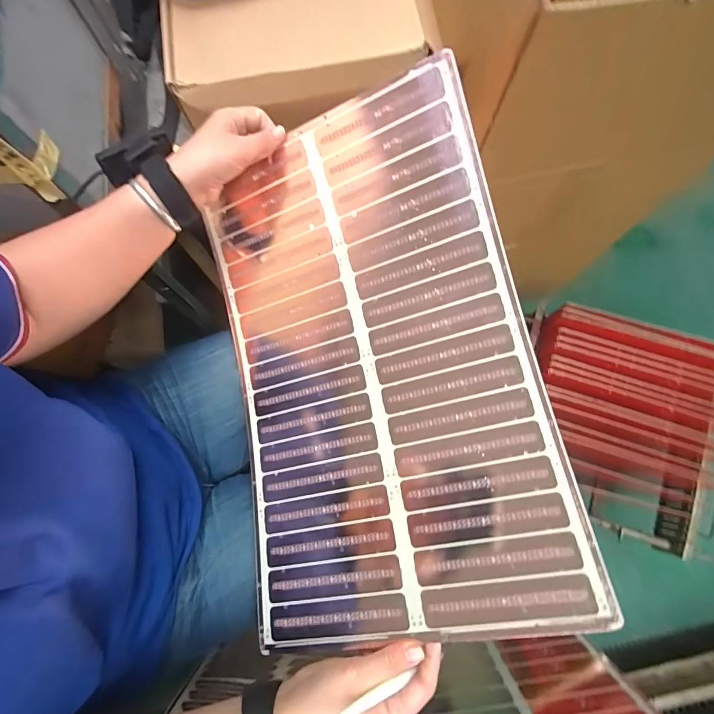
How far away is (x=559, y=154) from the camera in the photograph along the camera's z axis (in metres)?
0.50

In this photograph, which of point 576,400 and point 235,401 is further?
point 576,400

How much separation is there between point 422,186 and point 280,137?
16.4cm

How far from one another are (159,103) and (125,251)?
0.33 m

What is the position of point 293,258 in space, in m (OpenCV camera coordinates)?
(-0.073, -0.111, 0.429)

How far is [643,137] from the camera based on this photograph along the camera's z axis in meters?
0.49

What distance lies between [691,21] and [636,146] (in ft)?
0.55

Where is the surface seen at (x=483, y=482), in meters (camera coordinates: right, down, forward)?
(0.115, 0.116, 0.327)

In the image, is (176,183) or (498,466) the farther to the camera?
(176,183)

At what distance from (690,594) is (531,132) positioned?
104.8cm

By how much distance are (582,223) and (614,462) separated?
0.42 meters

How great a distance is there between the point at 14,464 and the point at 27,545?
0.163ft

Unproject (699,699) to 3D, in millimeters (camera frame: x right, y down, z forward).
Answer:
(587, 588, 587)

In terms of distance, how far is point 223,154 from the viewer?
375 mm

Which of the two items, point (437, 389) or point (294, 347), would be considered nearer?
point (437, 389)

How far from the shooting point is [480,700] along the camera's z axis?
1.576 ft

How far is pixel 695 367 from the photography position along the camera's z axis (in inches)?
25.56

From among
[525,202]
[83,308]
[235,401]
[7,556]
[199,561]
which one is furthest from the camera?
[525,202]

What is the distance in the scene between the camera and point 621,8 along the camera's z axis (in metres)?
0.33

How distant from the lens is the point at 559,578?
0.936ft

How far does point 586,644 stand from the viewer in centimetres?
54.8

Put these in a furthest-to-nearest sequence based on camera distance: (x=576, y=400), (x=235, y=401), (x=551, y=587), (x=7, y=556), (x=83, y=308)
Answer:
1. (x=576, y=400)
2. (x=235, y=401)
3. (x=83, y=308)
4. (x=551, y=587)
5. (x=7, y=556)

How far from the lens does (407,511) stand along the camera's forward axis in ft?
1.11
